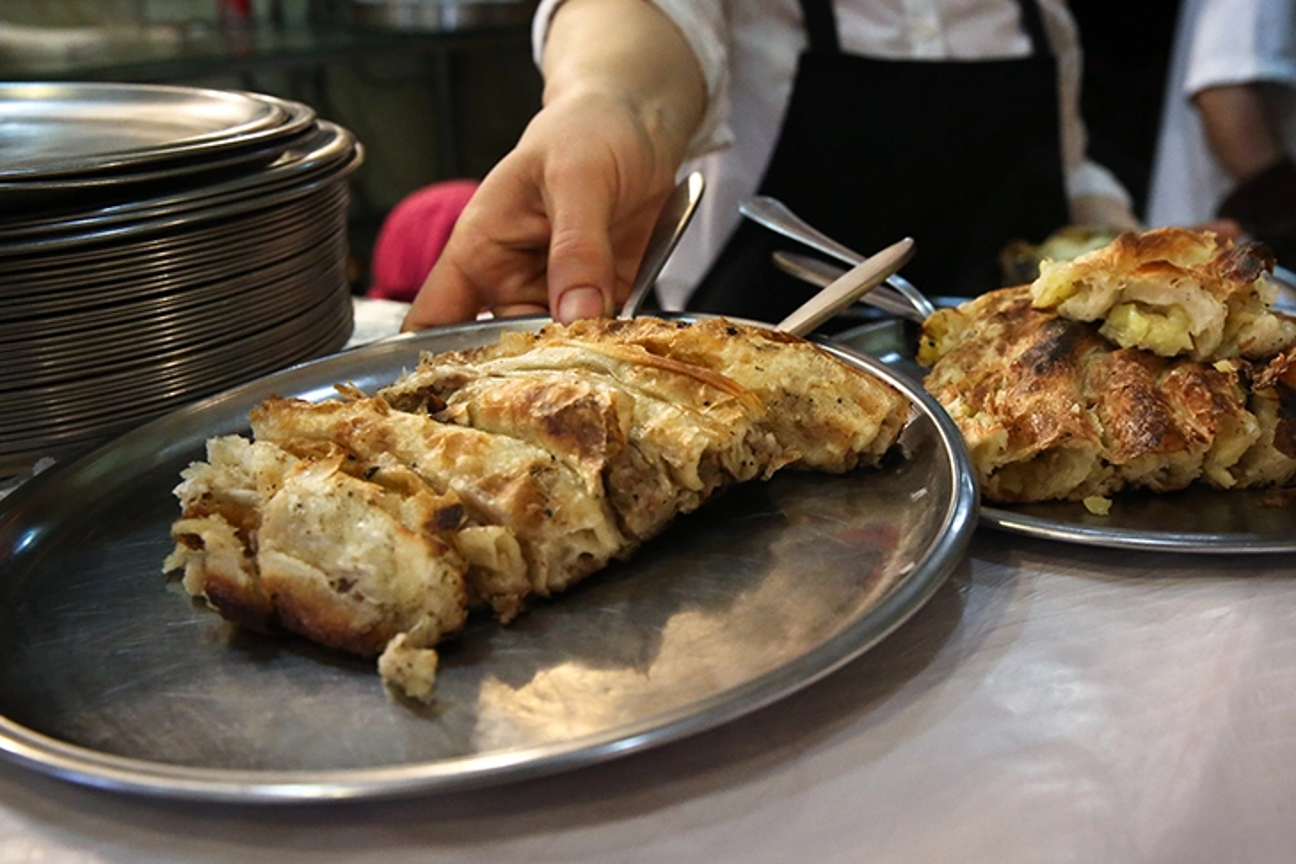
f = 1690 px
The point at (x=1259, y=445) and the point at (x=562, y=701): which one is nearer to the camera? The point at (x=562, y=701).
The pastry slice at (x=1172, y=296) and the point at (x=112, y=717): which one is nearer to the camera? The point at (x=112, y=717).
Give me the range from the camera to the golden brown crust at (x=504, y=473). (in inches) About 20.4 inches.
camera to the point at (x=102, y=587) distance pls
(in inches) About 21.0 inches.
